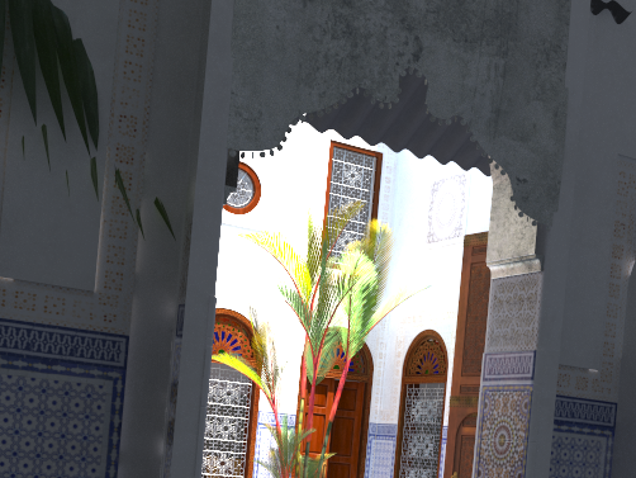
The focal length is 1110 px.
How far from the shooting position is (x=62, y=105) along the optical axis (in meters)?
3.15

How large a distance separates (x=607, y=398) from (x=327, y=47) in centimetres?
163

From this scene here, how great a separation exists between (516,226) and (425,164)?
5203mm

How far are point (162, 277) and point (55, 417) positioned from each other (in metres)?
0.50

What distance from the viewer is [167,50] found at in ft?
10.9

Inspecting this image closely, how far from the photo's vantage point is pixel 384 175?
356 inches

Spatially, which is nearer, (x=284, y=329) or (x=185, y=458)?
(x=185, y=458)

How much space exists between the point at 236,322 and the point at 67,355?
5291 millimetres

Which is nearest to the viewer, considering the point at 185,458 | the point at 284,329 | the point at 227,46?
the point at 185,458

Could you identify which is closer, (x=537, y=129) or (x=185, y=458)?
(x=185, y=458)

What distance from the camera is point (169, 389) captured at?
3.19 meters

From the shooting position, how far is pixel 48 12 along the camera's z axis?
313 centimetres

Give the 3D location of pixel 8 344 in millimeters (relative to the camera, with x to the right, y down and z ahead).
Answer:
(-812, 281, 2998)

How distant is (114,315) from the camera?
3.14m

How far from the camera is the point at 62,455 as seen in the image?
9.90 ft

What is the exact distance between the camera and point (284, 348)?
846 cm

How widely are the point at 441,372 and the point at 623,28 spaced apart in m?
4.34

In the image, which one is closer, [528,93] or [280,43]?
[280,43]

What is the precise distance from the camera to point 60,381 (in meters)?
3.04

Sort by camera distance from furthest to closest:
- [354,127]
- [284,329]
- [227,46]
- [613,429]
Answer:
[284,329]
[354,127]
[613,429]
[227,46]

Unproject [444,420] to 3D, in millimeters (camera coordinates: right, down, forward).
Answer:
(904, 1290, 7907)

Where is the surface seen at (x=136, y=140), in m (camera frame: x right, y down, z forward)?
(-0.50, -0.26, 3.24)

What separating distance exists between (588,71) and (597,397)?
1144 millimetres
